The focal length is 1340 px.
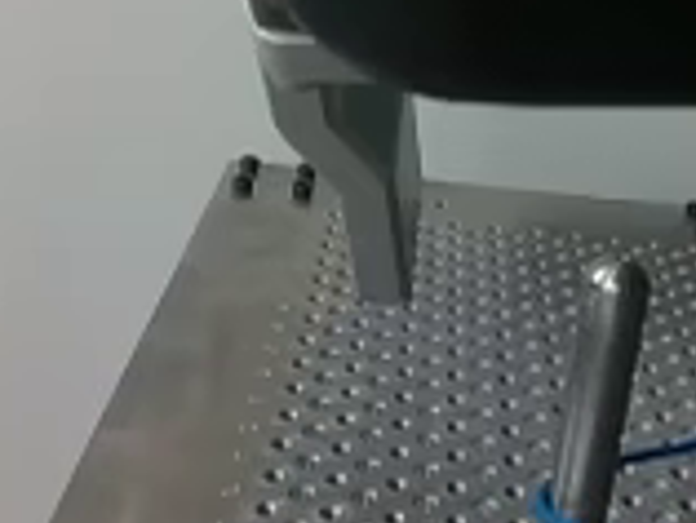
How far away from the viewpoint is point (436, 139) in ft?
3.82

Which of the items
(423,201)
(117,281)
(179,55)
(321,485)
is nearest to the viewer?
(321,485)

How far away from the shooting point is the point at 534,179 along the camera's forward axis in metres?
1.17

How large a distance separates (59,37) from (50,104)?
0.06 meters

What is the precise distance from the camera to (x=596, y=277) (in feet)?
0.77

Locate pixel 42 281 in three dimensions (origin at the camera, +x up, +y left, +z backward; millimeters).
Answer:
(-17, 272, -1274)

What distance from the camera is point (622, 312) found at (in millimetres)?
232

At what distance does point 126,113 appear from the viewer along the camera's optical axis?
120.3cm

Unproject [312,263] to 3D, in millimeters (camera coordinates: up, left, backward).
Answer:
(-1, 16, -617)

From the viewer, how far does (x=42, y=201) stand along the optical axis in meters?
1.24

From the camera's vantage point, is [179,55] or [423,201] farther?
[179,55]

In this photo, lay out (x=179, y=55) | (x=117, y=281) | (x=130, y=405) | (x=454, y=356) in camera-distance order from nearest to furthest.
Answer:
(x=130, y=405) < (x=454, y=356) < (x=179, y=55) < (x=117, y=281)

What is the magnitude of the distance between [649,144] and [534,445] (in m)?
0.71

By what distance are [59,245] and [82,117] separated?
12.4 centimetres

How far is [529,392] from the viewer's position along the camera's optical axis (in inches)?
20.47

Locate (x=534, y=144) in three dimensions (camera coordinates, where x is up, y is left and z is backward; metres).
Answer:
(0.102, -0.160, -1.158)

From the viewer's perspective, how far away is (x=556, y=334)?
0.57m

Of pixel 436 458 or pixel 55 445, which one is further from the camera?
pixel 55 445

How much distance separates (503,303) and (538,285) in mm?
28

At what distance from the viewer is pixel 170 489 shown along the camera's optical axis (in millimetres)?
444

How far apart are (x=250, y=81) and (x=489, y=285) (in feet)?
2.02

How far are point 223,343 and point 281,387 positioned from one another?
41 millimetres
